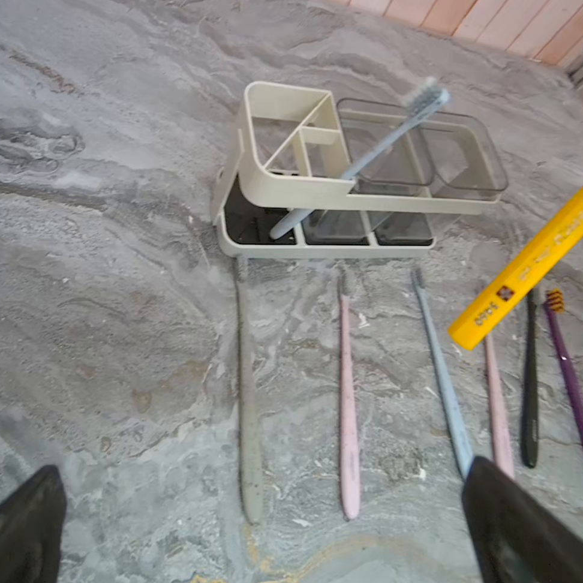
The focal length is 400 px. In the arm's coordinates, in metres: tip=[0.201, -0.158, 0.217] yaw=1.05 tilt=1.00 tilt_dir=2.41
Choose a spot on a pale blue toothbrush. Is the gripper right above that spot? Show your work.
Pale blue toothbrush: pixel (370, 153)
Spot straight below the gripper: (165, 481)
Offset right in the picture ≈ 0.095 m
Offset up in the picture ≈ 0.173 m
Picture right, in the arm's axes = (cos(yaw), sin(yaw)) = (cos(1.05), sin(1.05)) = (0.498, 0.867)
Picture up, in the arm's axes = (-sin(yaw), cos(yaw)) = (-0.867, 0.498)
Move = offset right × picture right + offset up × picture up = 0.095 × (0.498, 0.867) + 0.173 × (-0.867, 0.498) = (-0.103, 0.169) m
New position = tip + move = (0.201, -0.158) + (-0.103, 0.169) = (0.098, 0.011) m
Distance to move = √((-0.103)² + 0.169²) = 0.198 m
Lined up (within 0.02 m)? 0.198 ≥ 0.02, so no
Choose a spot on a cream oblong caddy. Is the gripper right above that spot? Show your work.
Cream oblong caddy: pixel (278, 95)
Spot straight below the gripper: (165, 481)
Offset right in the picture ≈ 0.042 m
Offset up in the picture ≈ 0.232 m
Picture right, in the arm's axes = (cos(yaw), sin(yaw)) = (cos(1.05), sin(1.05)) = (0.498, 0.867)
Picture up, in the arm's axes = (-sin(yaw), cos(yaw)) = (-0.867, 0.498)
Move = offset right × picture right + offset up × picture up = 0.042 × (0.498, 0.867) + 0.232 × (-0.867, 0.498) = (-0.180, 0.152) m
New position = tip + move = (0.201, -0.158) + (-0.180, 0.152) = (0.021, -0.006) m
Distance to move = √((-0.180)² + 0.152²) = 0.236 m
Lined up (within 0.02 m)? 0.236 ≥ 0.02, so no
